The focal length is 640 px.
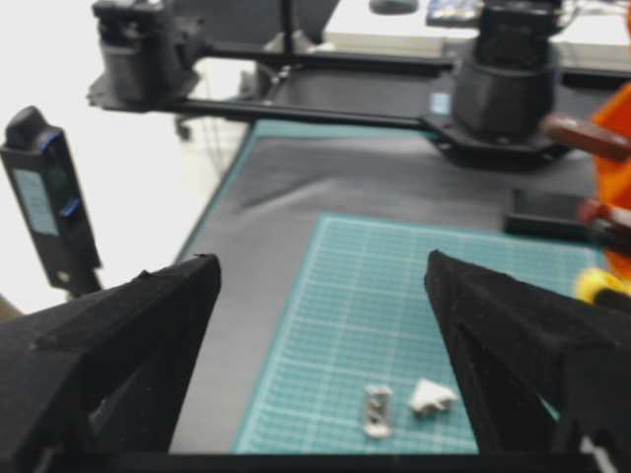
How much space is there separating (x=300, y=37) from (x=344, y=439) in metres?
0.612

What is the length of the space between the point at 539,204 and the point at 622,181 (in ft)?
0.709

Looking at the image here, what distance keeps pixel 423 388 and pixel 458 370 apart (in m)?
0.396

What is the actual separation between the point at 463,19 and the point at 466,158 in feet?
1.426

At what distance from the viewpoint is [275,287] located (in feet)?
2.016

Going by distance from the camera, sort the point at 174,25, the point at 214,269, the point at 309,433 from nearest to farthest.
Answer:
the point at 214,269
the point at 309,433
the point at 174,25

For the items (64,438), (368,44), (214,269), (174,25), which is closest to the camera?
(64,438)

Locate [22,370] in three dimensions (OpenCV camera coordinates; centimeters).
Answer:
(-3.7, 1.6, 8.3)

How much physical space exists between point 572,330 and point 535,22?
695 millimetres

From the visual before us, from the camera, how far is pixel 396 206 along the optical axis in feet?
2.274

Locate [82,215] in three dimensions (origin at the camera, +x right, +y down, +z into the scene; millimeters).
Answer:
(-162, -22, 454)

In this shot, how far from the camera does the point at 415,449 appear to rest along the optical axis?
486 millimetres

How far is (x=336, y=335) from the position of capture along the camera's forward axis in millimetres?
571

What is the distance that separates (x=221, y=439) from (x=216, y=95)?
0.538m

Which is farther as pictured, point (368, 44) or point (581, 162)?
point (368, 44)

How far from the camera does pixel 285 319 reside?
23.06 inches

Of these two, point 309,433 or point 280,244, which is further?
point 280,244

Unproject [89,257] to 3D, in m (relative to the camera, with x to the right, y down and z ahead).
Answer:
(-0.165, 0.008, 0.475)

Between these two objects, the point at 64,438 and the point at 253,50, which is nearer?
the point at 64,438

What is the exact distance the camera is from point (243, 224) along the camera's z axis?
67.7 cm

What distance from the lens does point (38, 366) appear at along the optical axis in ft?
0.274

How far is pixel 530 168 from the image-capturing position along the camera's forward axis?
2.411 feet

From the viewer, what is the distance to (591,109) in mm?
820
